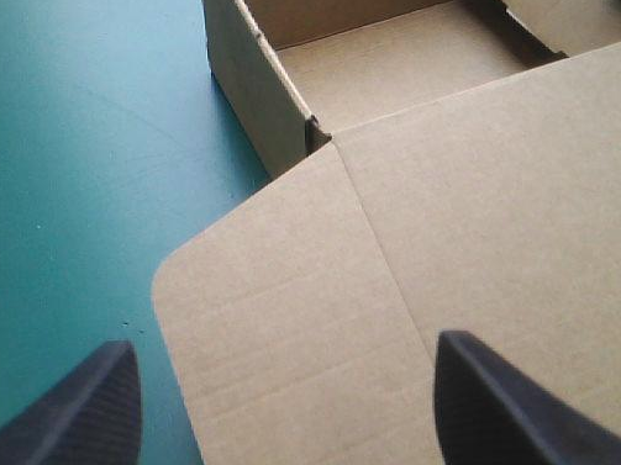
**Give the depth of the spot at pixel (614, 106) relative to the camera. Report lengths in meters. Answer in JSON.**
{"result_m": 0.305}

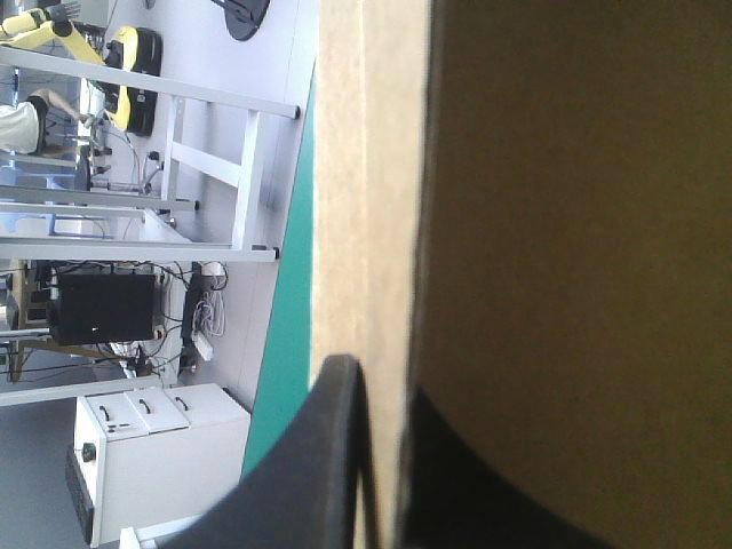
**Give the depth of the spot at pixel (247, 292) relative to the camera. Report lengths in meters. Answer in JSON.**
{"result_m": 2.175}

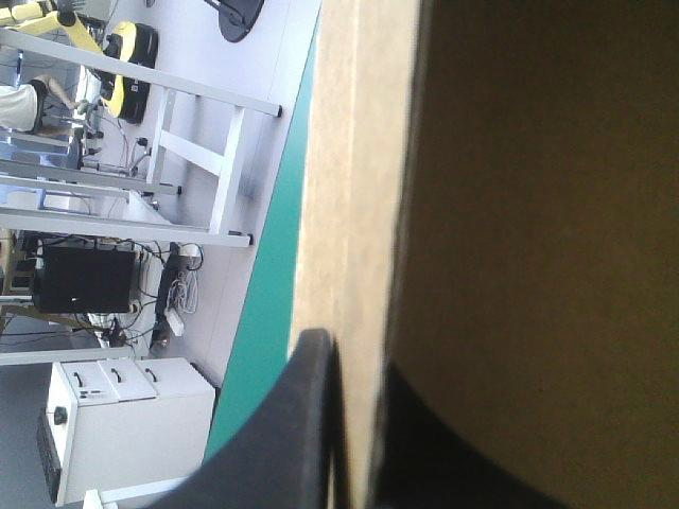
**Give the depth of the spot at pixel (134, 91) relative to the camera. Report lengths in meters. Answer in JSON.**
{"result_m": 2.997}

